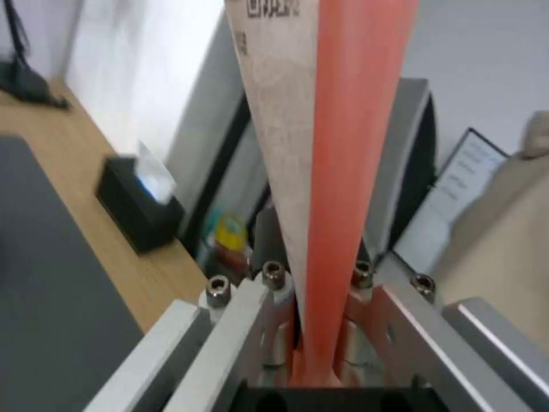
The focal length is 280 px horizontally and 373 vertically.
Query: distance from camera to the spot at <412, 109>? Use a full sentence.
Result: The distance between the lens and the spot at <412, 109> is 134.9 centimeters.
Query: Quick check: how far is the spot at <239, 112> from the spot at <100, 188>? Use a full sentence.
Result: The Euclidean distance from the spot at <239, 112> to the spot at <100, 188> measures 41.0 centimeters.
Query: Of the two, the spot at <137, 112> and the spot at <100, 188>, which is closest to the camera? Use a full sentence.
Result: Depth-wise, of the spot at <137, 112> and the spot at <100, 188>, the nearer is the spot at <100, 188>.
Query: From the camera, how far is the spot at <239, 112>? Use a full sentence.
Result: The camera sees the spot at <239, 112> at a depth of 82.2 centimeters.
